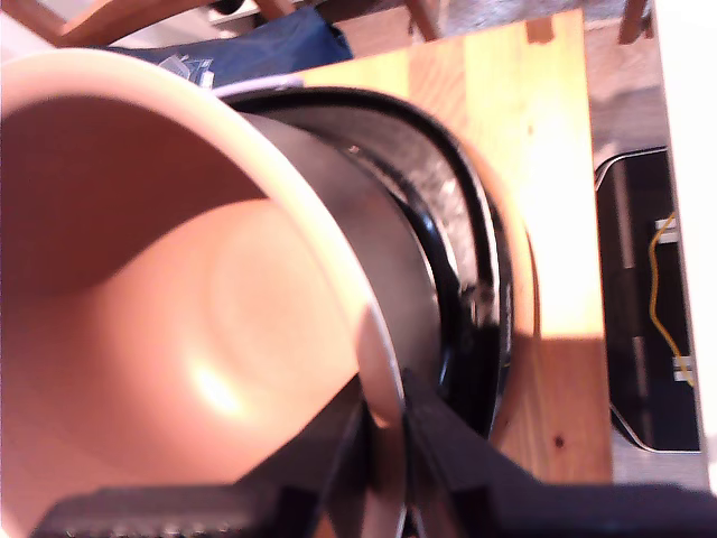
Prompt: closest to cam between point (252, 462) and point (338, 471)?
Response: point (338, 471)

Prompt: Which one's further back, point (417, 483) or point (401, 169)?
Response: point (401, 169)

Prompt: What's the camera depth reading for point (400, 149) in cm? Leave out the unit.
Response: 26.5

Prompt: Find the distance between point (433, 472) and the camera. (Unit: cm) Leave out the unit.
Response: 8.5

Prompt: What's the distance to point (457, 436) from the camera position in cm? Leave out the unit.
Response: 9.3

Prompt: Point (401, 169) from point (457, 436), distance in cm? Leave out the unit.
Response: 18.9

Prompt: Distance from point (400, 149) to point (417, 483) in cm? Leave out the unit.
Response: 19.4

